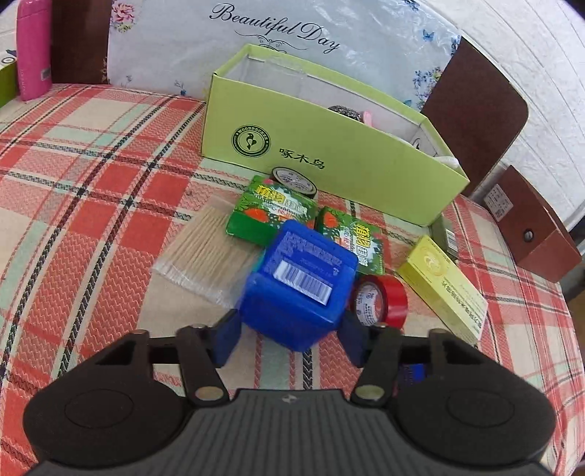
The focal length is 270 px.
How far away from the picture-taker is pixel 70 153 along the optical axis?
0.195 m

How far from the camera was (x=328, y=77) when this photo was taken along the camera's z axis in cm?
30.8

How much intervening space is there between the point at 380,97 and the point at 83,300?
40.2cm

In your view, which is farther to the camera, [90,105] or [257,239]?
[90,105]

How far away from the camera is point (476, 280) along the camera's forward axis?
0.295 metres

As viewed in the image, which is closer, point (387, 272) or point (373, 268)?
point (373, 268)

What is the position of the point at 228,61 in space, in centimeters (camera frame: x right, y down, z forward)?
(-5.8, -17.9, 21.2)

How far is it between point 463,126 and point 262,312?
43.3 centimetres

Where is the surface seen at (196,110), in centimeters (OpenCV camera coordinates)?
(-11.7, -17.4, 30.0)

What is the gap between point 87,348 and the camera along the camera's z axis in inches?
4.83

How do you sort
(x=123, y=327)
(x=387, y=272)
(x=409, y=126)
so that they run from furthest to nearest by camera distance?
(x=409, y=126)
(x=387, y=272)
(x=123, y=327)

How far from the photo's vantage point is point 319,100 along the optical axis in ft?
1.099

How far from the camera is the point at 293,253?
14.3 centimetres

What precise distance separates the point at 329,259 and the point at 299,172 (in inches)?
5.44

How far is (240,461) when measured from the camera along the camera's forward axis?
0.038 metres

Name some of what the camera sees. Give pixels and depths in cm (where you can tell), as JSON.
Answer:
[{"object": "blue tub", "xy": [297, 286], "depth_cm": 13.3}, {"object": "small tape roll", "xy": [294, 179], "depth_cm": 24.5}, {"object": "yellow carton", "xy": [444, 286], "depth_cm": 23.7}, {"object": "open light-green box", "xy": [329, 157], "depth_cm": 24.3}, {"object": "pink bottle", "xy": [33, 47]}, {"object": "red tape roll", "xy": [380, 300], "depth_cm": 17.5}]

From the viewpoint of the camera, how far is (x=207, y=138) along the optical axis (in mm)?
231

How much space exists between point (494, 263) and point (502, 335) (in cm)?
13.0
